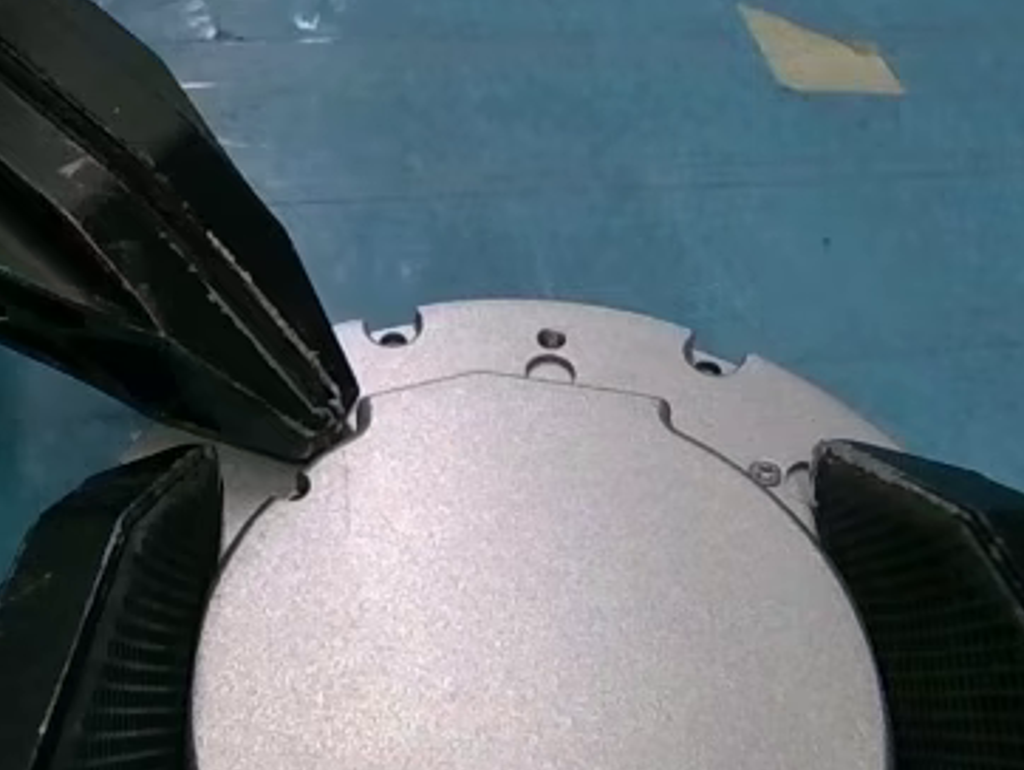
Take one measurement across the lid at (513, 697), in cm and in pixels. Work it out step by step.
Physical span ≈ 5.0 cm
Endpoints: (193, 702), (877, 692)
Apparent span = √((877 - 193)² + (702 - 692)²) = 684 px
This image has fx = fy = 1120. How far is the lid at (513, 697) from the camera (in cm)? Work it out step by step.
Distance from the camera = focal length × physical span / apparent span = 1120 × 5.0 / 684 = 8.2 cm
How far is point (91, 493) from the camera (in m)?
0.085
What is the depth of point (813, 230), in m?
0.190
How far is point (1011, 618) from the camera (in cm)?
7.1
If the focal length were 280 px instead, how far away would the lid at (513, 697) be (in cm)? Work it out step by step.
Distance from the camera = focal length × physical span / apparent span = 280 × 5.0 / 684 = 2.0 cm
